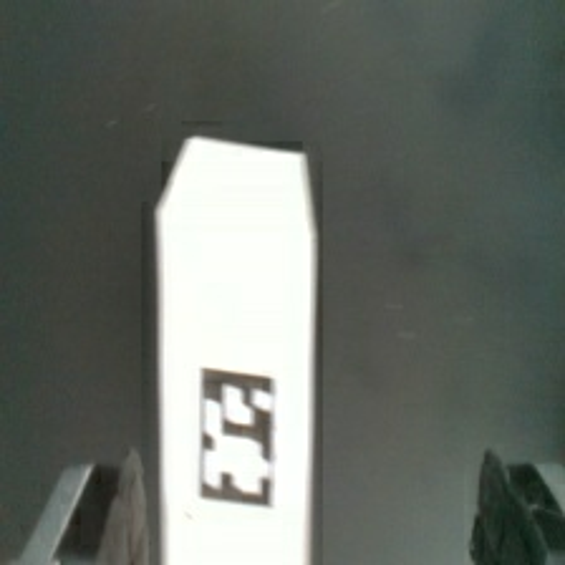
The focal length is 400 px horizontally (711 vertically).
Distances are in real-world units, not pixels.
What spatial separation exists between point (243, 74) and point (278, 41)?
12 millimetres

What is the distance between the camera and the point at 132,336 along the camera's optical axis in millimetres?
135

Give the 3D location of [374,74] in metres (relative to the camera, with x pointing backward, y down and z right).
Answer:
(-0.125, -0.036, 0.028)

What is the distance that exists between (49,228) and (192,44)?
0.058 metres

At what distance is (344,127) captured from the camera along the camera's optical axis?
5.01 inches

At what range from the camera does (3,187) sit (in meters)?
0.127

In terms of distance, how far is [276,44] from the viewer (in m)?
0.124

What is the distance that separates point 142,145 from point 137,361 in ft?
0.135

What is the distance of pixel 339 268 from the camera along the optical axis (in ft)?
0.436

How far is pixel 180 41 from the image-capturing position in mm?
123

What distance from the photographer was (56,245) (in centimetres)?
13.1

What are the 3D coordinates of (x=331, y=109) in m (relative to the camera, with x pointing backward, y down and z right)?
(-0.126, -0.030, 0.014)

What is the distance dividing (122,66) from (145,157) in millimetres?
17

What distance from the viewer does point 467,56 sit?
0.125 meters

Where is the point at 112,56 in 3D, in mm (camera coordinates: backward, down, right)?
(-124, -38, -54)

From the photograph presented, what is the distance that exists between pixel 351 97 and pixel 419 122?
0.073ft

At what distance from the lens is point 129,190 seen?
12.9 cm

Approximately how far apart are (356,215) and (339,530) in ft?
0.211
